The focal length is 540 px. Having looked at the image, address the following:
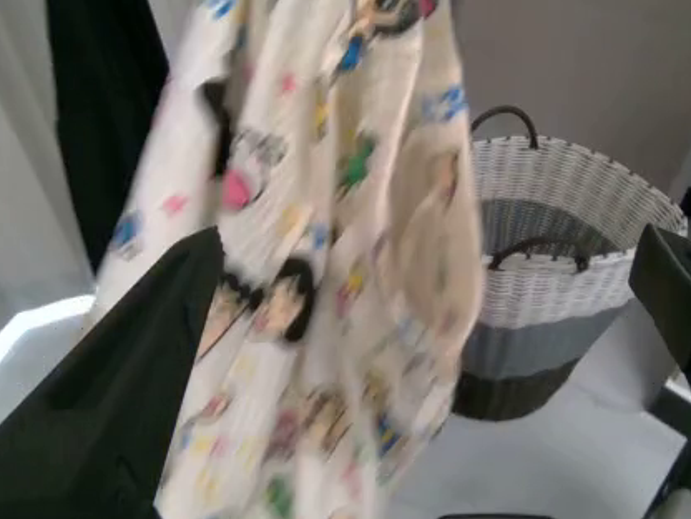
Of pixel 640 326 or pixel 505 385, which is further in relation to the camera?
pixel 640 326

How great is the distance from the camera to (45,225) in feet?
3.58

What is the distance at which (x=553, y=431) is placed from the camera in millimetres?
1052

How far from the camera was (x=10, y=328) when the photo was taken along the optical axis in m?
1.17

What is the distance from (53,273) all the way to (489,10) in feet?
4.29

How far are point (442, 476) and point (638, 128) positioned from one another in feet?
3.35

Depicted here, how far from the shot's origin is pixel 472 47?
160.1 cm

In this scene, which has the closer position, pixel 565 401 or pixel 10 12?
pixel 10 12

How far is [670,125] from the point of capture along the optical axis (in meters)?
1.31

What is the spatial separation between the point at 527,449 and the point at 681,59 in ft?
3.23

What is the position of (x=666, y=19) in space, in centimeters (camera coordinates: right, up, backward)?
(76.0, 56.9, -122.4)

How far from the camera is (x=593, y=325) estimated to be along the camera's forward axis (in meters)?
0.89

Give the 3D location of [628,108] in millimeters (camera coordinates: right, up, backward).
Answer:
(740, 393, -1364)

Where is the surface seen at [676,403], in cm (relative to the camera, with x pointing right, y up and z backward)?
(66.3, -28.9, -103.5)

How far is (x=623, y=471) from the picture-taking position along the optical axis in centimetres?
99.5

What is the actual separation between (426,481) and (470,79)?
1.19 meters

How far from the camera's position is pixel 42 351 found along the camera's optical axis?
114.2 cm

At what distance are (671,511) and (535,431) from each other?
2.085ft

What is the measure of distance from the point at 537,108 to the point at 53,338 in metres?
1.36

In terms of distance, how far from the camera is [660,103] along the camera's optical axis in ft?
4.28
